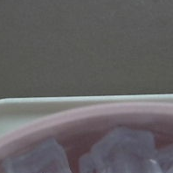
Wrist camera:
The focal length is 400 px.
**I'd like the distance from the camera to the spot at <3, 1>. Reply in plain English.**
I'd say 23.6cm.

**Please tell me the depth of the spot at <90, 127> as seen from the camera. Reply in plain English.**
Looks like 16.8cm.

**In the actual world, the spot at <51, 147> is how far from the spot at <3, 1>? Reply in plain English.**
It comes to 10.7cm.

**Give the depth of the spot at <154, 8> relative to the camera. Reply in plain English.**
23.4cm, roughly.

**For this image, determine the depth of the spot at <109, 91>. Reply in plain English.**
23.3cm or so.

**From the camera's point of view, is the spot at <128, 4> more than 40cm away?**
nope

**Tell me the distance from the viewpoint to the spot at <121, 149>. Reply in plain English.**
17.1cm, roughly.

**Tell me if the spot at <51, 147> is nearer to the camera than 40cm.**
yep

